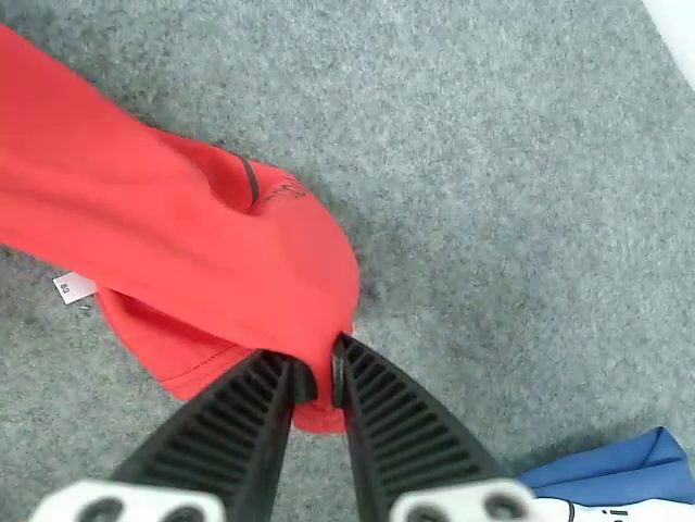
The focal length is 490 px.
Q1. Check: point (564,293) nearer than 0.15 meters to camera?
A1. no

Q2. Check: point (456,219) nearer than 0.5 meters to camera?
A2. yes

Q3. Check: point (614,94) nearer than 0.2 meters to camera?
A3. no

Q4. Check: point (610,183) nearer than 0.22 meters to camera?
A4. no

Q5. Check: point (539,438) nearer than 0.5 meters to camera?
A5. yes

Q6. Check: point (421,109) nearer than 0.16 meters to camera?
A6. no

